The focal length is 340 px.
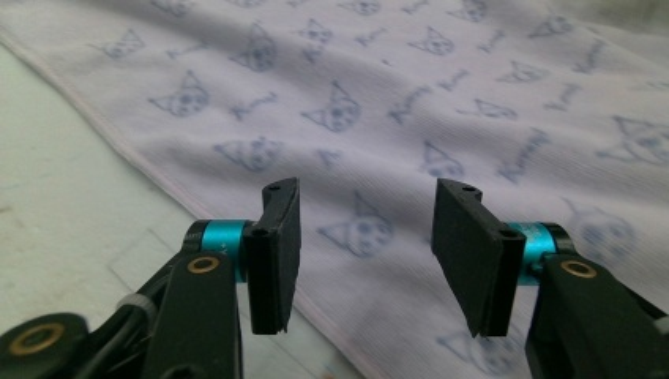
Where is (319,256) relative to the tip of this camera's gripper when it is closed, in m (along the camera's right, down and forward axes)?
(-0.016, 0.020, 0.027)

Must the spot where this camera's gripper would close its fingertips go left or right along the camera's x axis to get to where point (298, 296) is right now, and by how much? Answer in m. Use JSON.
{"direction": "left", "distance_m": 0.023}

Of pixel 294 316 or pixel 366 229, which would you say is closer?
pixel 294 316

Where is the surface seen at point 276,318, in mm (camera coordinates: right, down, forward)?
(-13, 28, 75)

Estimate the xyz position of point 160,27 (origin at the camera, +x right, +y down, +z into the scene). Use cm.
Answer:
(-10.9, -10.1, 21.1)

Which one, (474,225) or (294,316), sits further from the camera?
(294,316)

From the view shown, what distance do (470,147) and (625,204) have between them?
7.8cm

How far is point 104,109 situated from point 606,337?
0.688ft

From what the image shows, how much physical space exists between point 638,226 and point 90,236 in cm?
24.3

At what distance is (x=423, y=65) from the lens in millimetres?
213

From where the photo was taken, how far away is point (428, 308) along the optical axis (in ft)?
0.434

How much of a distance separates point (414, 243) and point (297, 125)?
0.275 ft

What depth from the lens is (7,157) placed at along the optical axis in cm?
15.4

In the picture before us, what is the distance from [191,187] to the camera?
153 millimetres

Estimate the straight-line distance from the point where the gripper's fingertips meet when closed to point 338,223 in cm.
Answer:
3.7

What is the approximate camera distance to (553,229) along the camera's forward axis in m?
0.082

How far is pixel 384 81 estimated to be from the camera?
0.663 ft

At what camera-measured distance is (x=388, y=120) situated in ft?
0.607

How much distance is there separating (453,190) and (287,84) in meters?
0.128

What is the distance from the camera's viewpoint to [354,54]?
0.212 m

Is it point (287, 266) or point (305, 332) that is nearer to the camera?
point (287, 266)

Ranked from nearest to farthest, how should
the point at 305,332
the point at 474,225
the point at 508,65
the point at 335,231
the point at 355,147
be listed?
the point at 474,225
the point at 305,332
the point at 335,231
the point at 355,147
the point at 508,65

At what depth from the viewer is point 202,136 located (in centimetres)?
16.9

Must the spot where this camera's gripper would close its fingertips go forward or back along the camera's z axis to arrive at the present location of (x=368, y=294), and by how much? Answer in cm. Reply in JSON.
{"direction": "forward", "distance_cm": 2.0}

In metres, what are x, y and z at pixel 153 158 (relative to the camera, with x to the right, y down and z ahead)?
(-0.085, -0.014, 0.159)

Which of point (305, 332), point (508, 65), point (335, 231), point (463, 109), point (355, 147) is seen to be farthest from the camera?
point (508, 65)

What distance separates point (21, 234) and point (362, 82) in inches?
6.85
